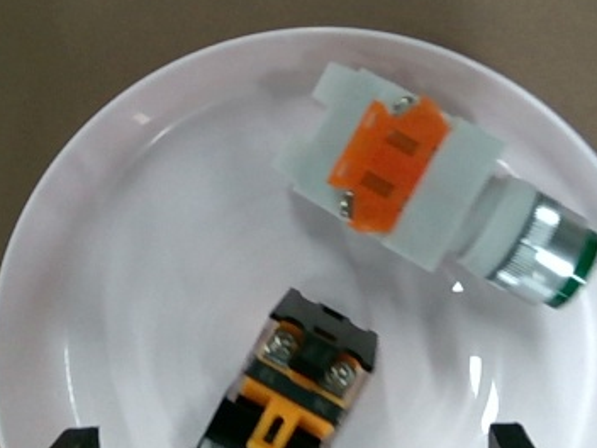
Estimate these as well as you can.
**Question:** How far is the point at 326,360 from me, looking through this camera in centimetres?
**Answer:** about 16.4 centimetres

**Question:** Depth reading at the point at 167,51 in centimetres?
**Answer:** about 19.3 centimetres

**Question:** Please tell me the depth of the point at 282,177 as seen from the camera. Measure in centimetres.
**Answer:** about 19.1 centimetres

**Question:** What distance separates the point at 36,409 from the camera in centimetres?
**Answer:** about 19.5 centimetres

